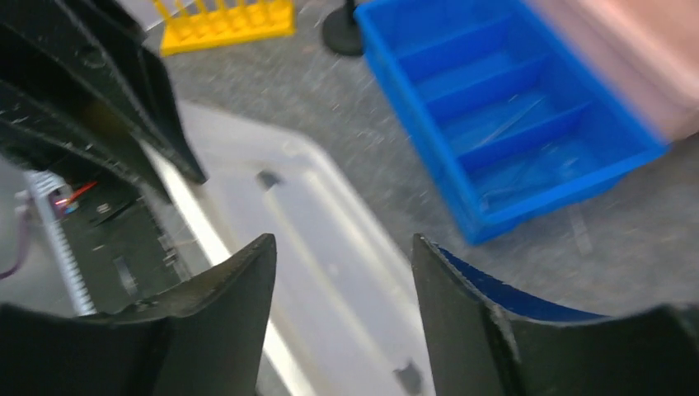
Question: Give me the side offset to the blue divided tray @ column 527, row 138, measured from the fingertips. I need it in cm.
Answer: Right by 21.3cm

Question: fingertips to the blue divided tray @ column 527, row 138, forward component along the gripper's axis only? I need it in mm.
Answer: ~237mm

